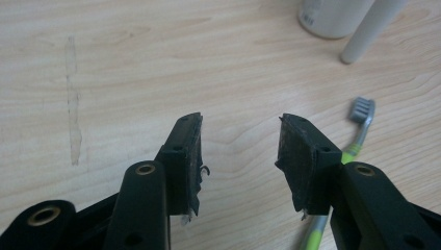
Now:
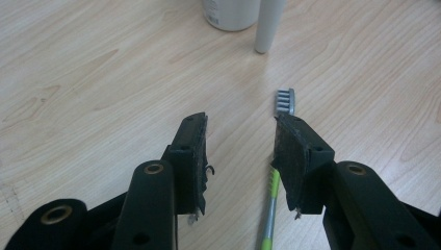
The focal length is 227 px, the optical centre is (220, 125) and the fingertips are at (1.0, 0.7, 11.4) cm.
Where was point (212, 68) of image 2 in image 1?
[294, 60]
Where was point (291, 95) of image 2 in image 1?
[371, 105]
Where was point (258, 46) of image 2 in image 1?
[345, 55]
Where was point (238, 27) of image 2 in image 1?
[330, 34]
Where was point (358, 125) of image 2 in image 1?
[438, 160]
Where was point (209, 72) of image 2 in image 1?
[290, 62]
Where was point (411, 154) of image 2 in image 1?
out of view
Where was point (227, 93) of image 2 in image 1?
[304, 84]
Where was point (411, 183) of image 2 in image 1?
out of view
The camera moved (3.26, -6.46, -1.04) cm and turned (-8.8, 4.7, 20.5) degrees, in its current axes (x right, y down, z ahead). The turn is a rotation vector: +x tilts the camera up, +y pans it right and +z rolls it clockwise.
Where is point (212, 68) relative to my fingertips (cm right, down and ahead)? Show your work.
Same point in image 1: (294, 60)
Lens distortion: small
Corrected for the turn = (294, 60) rotated by (8.8, -4.7, -20.5) degrees = (244, 2)
Disparity in y = 2 - 68 = -66 px
Pixels from centre = 2 - 125 = -123 px
Depth = (focal length * move down - pixels from centre * move ahead) / disparity = (227 * (-6.46) - (-123) * (-1.04)) / (-66) = (-1466.42 - 127.92) / (-66) = -1594.34 / (-66) = 24.2 cm
Right of the camera = (x - centre x) * depth / focal length = (212 - 220) * 24.2 / 227 = -0.9 cm
Down from the camera = (y - centre y) * depth / focal length = (68 - 125) * 24.2 / 227 = -6.1 cm
Offset = (right, down, depth) - fingertips = (-0.9, -6.1, 24.2) - (1.0, 0.7, 11.4) = (-1.9, -6.8, 12.8) cm
Between the fingers? no
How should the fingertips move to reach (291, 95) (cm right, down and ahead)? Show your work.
Same point in image 1: (371, 105)
Lens distortion: small
Corrected for the turn = (371, 105) rotated by (8.8, -4.7, -20.5) degrees = (329, 23)
Disparity in y = 23 - 95 = -72 px
Pixels from centre = 23 - 125 = -102 px
Depth = (focal length * move down - pixels from centre * move ahead) / disparity = (227 * (-6.46) - (-102) * (-1.04)) / (-72) = (-1466.42 - 106.08) / (-72) = -1572.5 / (-72) = 21.8 cm
Right of the camera = (x - centre x) * depth / focal length = (291 - 220) * 21.8 / 227 = 6.8 cm
Down from the camera = (y - centre y) * depth / focal length = (95 - 125) * 21.8 / 227 = -2.9 cm
Offset = (right, down, depth) - fingertips = (6.8, -2.9, 21.8) - (1.0, 0.7, 11.4) = (5.8, -3.6, 10.4) cm
Between the fingers? no
